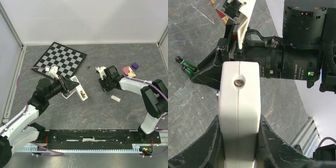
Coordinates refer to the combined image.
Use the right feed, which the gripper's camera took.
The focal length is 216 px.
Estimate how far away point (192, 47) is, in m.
0.414
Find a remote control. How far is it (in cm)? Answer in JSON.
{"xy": [240, 92], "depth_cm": 10.4}
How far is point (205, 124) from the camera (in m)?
0.389
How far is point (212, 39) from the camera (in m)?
0.469
